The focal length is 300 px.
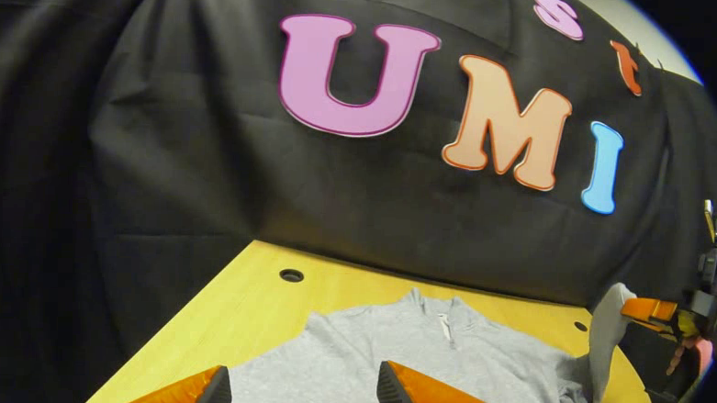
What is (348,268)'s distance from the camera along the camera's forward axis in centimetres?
65.4

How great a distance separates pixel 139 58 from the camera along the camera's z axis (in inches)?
17.09

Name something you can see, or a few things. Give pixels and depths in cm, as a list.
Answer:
- light grey zip-neck sweatshirt [381,354]: 38.5 cm
- yellow wooden table [234,309]: 40.6 cm

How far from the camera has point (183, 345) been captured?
0.964 ft

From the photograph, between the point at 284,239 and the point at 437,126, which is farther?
the point at 284,239

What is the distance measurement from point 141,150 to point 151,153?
0.027 metres

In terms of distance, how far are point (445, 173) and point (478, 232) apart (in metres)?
0.173

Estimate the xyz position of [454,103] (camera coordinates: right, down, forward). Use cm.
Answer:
(20.8, -23.8, 56.9)

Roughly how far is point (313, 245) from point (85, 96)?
0.661 meters

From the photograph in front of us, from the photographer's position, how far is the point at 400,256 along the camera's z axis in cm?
65.8

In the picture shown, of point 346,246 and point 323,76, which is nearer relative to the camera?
point 323,76

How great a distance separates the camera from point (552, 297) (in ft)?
2.228

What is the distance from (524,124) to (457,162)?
211 mm

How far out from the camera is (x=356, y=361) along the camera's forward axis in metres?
0.345

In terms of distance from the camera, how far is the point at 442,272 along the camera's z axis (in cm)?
66.5

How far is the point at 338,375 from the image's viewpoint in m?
0.317

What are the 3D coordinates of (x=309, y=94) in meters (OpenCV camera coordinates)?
(-0.089, -0.251, 0.558)
